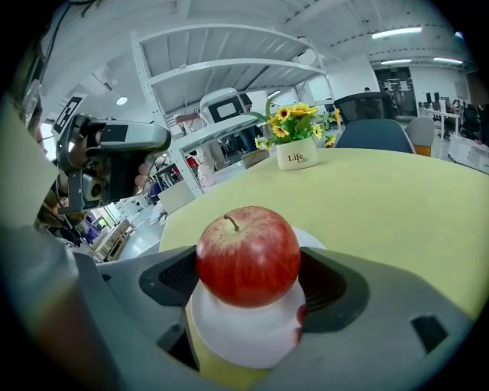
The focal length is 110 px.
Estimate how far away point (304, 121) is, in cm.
22.7
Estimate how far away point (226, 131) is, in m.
0.728
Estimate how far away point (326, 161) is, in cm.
27.8
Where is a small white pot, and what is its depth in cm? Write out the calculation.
Location: (299, 159)
Endpoints: (276, 159), (317, 150)
Span in pixels = √((317 − 276)² + (159 − 150)²) = 42 px
Actual span ≈ 11.4 cm
Depth = focal length × actual span ÷ span in pixels = 110 × 11.4 ÷ 42 = 29.9 cm
